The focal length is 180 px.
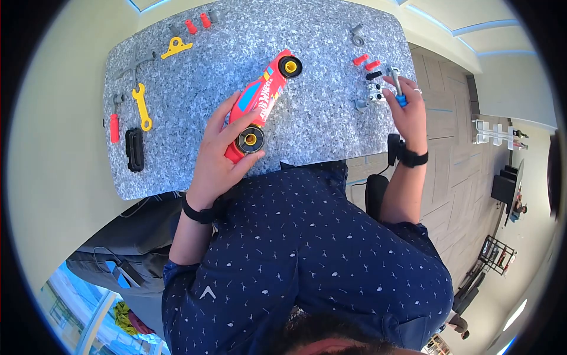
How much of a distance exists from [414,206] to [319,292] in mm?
315

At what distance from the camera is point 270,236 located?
0.780ft

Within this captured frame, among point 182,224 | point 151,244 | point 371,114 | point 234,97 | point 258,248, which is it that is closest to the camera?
point 258,248

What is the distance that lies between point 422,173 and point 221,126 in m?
0.411

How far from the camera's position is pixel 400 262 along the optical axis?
18.1 cm

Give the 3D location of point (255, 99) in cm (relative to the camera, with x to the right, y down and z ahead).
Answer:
(-4.9, -12.6, 27.7)

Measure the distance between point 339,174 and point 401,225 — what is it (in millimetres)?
252

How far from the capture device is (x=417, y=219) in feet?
1.125

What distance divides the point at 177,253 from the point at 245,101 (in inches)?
13.40

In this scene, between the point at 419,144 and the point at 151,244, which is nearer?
the point at 419,144

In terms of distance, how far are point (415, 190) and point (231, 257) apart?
1.245 ft

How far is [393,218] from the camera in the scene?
370mm

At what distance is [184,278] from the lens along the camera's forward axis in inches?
10.53

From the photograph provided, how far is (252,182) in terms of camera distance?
1.266 feet

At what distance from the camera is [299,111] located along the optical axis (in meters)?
0.405

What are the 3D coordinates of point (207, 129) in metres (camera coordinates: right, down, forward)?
(-0.129, -0.077, 0.273)

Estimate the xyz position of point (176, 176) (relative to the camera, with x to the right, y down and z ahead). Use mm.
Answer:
(-268, 2, 389)

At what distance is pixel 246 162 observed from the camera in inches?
11.67

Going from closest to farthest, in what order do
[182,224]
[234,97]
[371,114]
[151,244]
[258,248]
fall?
[258,248] → [234,97] → [182,224] → [371,114] → [151,244]

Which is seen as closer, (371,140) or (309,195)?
(309,195)

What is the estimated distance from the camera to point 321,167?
50.1 centimetres

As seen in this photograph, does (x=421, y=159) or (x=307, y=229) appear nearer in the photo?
(x=307, y=229)

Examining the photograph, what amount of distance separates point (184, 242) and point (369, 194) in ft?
1.587
